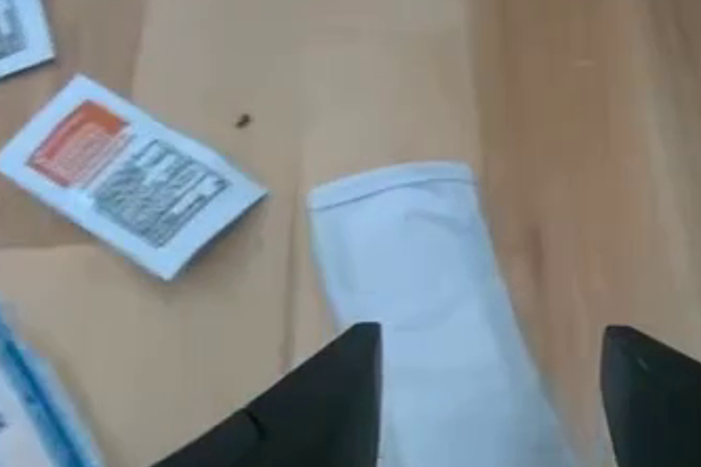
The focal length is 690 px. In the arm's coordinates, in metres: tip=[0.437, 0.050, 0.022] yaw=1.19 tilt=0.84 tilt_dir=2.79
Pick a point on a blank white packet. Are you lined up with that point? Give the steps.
Blank white packet: at (438, 358)
Going straight down, the gripper lands at: (487, 397)
Offset right in the image ≈ -0.010 m
Offset up in the image ≈ 0.008 m
Image right, in the arm's axes = (cos(yaw), sin(yaw)) = (cos(1.19), sin(1.19)) = (0.372, 0.928)
Image up, in the arm's axes = (-sin(yaw), cos(yaw)) = (-0.928, 0.372)
Move = offset right * image right + offset up * image up = -0.010 * (0.372, 0.928) + 0.008 * (-0.928, 0.372) = (-0.011, -0.006) m
Goal = tip + move = (0.437, 0.050) + (-0.011, -0.006) = (0.426, 0.044) m
Length of the move = sqrt((-0.011)^2 + (-0.006)^2) = 0.013 m
Lined up (within 0.02 m)? 0.013 < 0.02, so yes
